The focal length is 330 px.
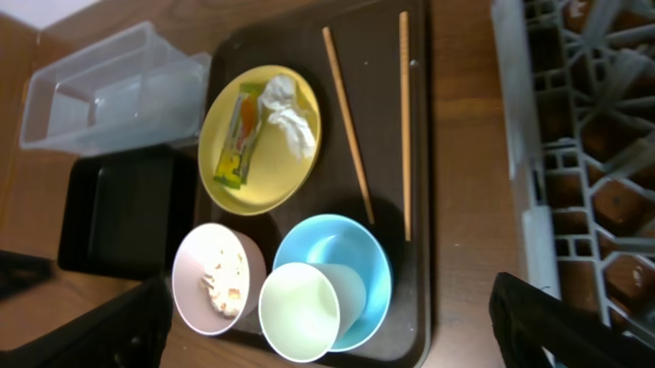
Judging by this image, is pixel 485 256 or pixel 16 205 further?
pixel 16 205

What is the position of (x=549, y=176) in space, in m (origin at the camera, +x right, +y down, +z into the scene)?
(0.177, -0.005, 0.259)

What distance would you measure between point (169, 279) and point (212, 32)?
36.3cm

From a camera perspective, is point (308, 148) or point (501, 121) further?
point (308, 148)

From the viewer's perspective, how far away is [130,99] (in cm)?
56.1

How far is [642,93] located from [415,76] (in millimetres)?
173

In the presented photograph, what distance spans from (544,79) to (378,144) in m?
0.152

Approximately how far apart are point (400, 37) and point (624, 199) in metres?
0.239

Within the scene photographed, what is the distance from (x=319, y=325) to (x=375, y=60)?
27.4cm

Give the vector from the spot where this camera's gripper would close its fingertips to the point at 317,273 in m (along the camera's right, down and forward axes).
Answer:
(-0.005, 0.039, 0.175)

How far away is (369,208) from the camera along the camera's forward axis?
334 mm

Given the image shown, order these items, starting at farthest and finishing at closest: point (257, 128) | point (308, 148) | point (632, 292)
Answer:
point (257, 128), point (308, 148), point (632, 292)

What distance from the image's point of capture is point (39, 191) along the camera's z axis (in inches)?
26.95

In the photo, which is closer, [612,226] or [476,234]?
[612,226]

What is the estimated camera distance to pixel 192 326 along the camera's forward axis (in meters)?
0.365

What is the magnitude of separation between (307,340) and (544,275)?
18.8 cm

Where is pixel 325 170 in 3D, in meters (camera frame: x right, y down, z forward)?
(0.002, -0.014, 0.367)

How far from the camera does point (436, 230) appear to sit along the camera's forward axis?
0.305 m

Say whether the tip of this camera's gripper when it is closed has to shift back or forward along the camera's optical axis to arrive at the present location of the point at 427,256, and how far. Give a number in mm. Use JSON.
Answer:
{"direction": "forward", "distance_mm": 207}

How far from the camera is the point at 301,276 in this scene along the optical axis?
0.941 ft

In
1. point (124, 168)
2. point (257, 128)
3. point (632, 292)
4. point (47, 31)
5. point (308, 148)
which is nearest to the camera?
point (632, 292)

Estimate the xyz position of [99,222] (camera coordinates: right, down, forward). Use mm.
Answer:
(-382, 68, 560)

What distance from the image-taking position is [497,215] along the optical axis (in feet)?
0.930

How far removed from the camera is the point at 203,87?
477 millimetres

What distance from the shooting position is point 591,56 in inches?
9.96

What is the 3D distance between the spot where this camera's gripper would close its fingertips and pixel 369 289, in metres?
0.236

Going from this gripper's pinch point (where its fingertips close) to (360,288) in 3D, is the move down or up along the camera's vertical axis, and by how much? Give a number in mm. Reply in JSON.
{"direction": "down", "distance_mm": 64}
